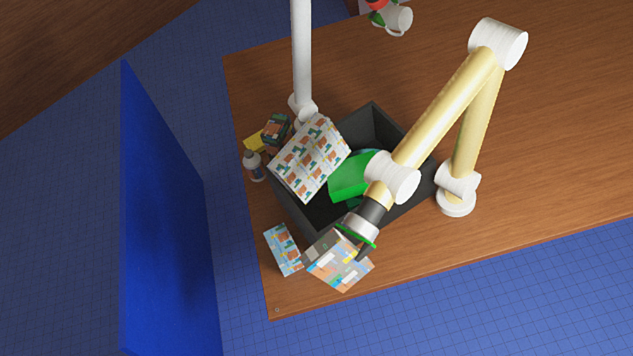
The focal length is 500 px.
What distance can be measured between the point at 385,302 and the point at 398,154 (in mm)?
1190

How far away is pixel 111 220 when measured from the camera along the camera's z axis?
2.638 meters

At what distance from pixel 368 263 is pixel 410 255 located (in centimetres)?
34.1

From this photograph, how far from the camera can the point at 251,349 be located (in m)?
2.118

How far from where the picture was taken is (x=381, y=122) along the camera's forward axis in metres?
1.554

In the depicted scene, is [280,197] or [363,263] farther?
[280,197]

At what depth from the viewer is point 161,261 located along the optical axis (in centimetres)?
172.9

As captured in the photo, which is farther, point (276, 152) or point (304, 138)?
point (276, 152)

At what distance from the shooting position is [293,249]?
4.652ft

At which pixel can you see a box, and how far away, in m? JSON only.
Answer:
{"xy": [277, 133], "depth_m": 1.558}

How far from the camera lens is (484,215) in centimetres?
145.7

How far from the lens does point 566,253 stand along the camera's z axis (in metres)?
2.119

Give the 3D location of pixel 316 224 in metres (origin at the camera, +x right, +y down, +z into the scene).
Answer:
(-0.001, 0.141, 1.534)

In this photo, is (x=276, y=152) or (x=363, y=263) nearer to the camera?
(x=363, y=263)

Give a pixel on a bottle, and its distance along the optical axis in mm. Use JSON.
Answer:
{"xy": [253, 165], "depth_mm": 1598}

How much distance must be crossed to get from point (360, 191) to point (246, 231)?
1.166 meters

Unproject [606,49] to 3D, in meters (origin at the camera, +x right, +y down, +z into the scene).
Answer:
(0.999, -0.442, 1.731)

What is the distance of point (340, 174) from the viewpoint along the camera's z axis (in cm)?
145.0

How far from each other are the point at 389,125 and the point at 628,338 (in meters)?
1.282
